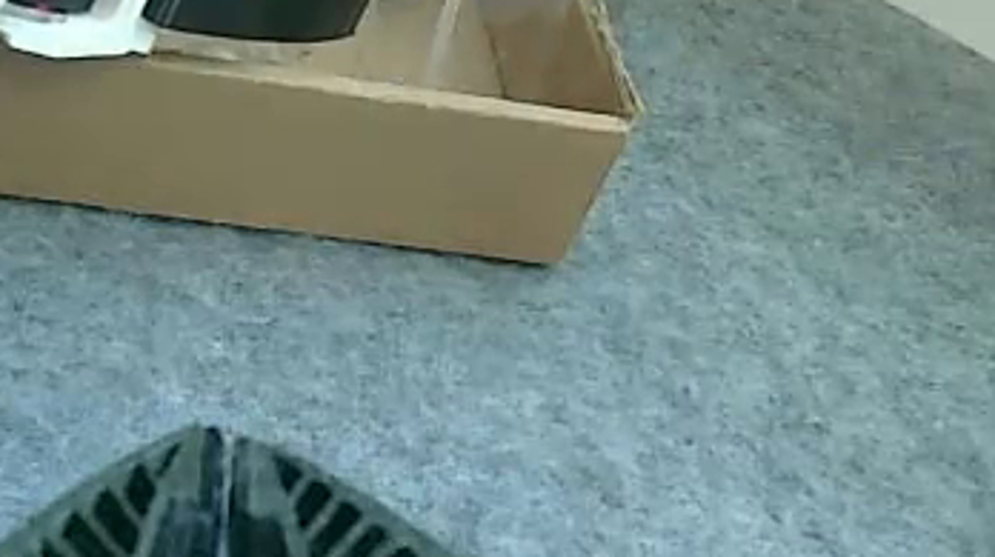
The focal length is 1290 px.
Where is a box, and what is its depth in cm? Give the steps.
Position in the image: (490, 167)
Edges: (6, 195), (621, 65)
Size in pixels = √((621 - 6)² + (195 - 65)²) = 629 px
Actual size ≈ 13.1 cm
Depth = focal length × actual size / size in pixels = 1290 × 13.1 / 629 = 26.9 cm
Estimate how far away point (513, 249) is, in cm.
27.9
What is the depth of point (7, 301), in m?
0.243
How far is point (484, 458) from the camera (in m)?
0.241
